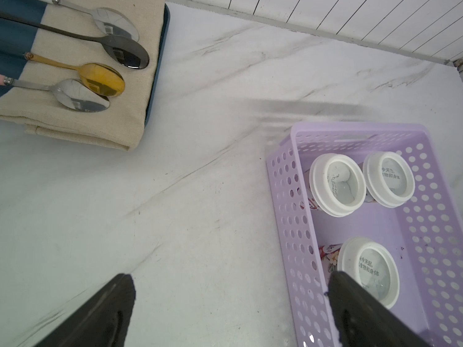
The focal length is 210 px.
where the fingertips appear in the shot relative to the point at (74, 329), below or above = above
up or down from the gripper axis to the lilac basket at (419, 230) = down
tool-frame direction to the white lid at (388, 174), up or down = down
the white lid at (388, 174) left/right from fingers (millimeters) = right by 222
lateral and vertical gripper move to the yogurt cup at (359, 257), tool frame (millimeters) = right by 143, down by 95
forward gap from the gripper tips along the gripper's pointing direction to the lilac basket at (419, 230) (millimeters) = 189
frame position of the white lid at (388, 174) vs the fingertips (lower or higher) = higher
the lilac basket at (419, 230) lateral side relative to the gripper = right
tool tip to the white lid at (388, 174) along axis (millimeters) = 181
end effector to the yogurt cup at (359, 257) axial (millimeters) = 91
